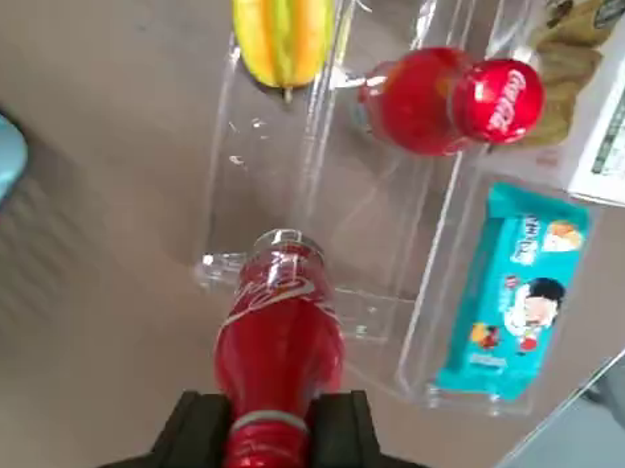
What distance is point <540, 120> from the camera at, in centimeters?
22.8 centimeters

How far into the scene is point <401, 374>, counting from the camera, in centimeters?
48.5 centimeters

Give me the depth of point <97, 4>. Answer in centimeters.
39.3 centimeters

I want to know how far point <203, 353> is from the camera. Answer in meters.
0.465 meters

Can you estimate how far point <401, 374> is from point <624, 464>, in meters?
0.988 meters

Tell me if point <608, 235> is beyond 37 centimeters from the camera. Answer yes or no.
yes

